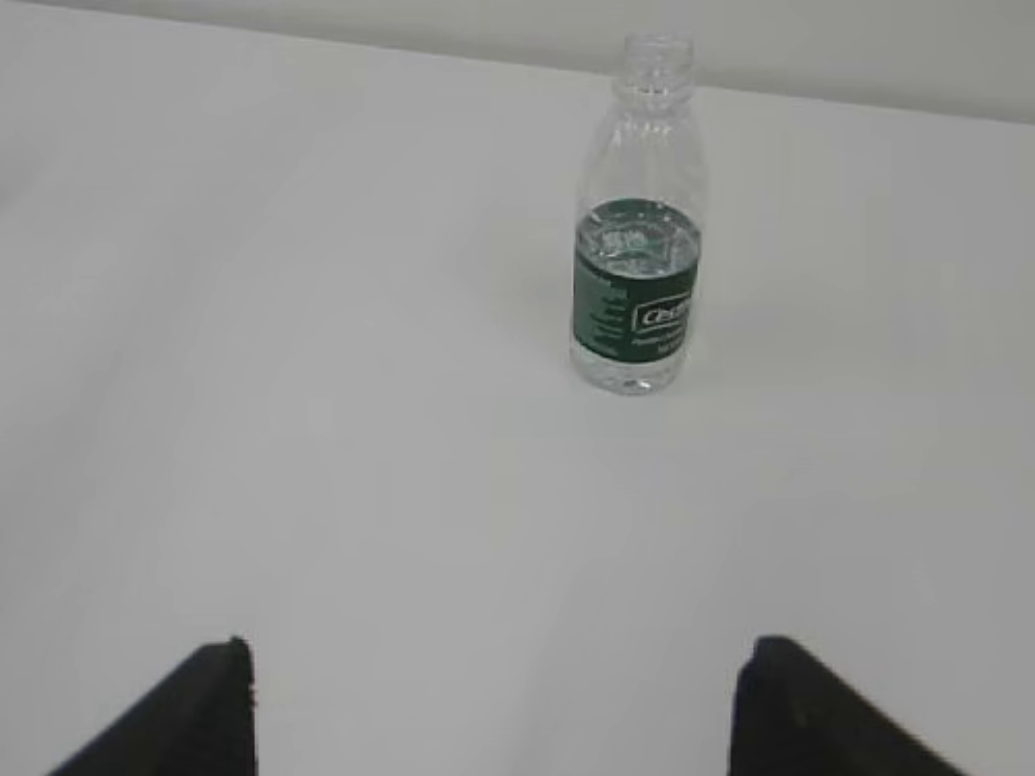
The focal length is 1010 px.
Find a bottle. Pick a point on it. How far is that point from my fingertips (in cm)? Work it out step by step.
Where the fingertips would meet: pixel (485, 674), depth: about 12.1 cm
Bottle: pixel (636, 220), depth: about 44.4 cm
Ahead = object depth - fingertip depth = 44.4 - 12.1 = 32.3 cm
Right of the fingertips: about 6.3 cm
Down from the fingertips: about -13.1 cm
Distance = sqrt(ahead^2 + right^2 + down^2) = sqrt(32.3^2 + 6.3^2 + (-13.1)^2) = 35.4 cm
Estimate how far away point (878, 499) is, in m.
0.468
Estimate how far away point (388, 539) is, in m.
0.465
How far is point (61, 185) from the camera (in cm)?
65.4
